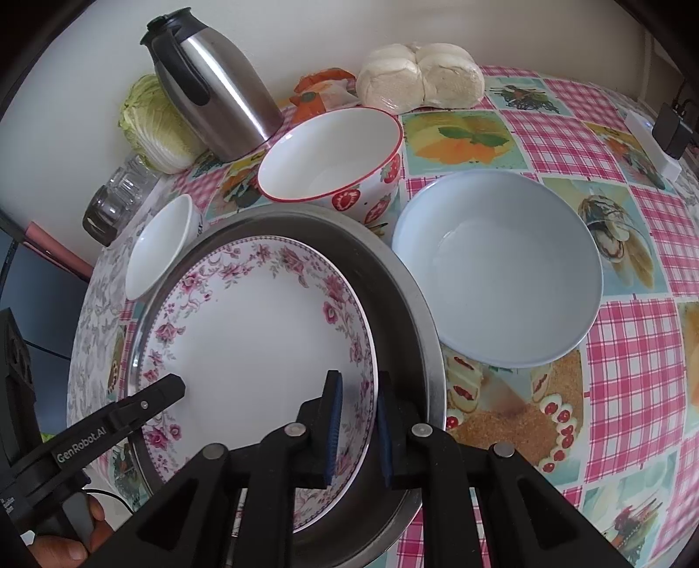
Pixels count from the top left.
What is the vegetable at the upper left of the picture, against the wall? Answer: A cabbage
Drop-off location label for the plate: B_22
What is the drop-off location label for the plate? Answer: B_22
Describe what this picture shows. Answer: A gripper reaches over a table with a patterned tablecloth, where a floral plate sits in a metal basin among bowls, a flask and some food.
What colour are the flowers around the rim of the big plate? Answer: Pink
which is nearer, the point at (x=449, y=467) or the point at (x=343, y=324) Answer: The point at (x=449, y=467).
